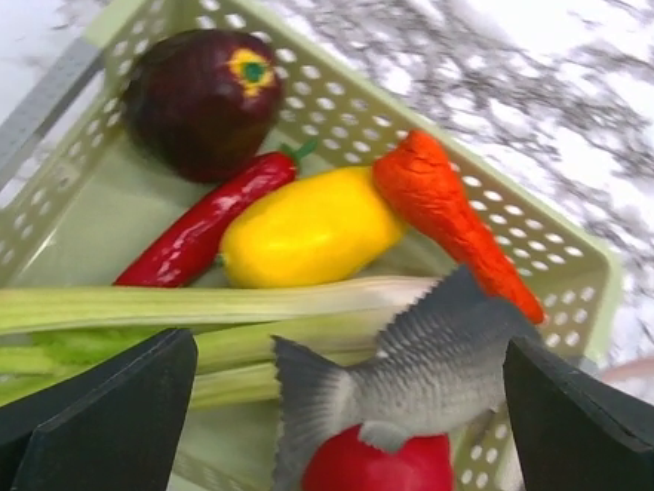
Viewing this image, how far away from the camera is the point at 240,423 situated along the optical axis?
1.047 ft

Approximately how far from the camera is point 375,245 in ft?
1.04

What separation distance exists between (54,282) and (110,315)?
0.333 feet

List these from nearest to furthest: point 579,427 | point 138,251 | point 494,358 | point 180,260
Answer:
point 579,427 < point 494,358 < point 180,260 < point 138,251

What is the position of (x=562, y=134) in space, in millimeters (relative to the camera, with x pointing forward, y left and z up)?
(436, -180, 85)

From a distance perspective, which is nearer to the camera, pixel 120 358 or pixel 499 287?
pixel 120 358

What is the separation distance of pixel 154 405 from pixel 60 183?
0.21 m

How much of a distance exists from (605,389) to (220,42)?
233 millimetres

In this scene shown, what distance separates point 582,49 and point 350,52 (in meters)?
0.20

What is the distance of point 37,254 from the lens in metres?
0.31

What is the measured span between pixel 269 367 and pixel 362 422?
0.06 meters

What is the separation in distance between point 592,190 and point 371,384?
0.30 m

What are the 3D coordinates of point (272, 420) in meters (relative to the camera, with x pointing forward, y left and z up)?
(0.324, 0.031, -0.098)

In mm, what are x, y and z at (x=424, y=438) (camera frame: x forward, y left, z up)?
(264, -46, -90)

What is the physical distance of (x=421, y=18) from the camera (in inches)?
16.72

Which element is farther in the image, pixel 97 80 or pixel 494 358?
pixel 97 80

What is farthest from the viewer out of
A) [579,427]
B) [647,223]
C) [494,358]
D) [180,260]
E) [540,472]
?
[647,223]

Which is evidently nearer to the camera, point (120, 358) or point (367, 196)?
point (120, 358)

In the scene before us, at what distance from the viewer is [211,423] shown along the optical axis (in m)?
0.32

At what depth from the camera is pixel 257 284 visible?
0.29m

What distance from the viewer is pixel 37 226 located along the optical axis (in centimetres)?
30.0

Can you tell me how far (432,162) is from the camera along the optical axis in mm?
288

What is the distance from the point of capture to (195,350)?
154 millimetres
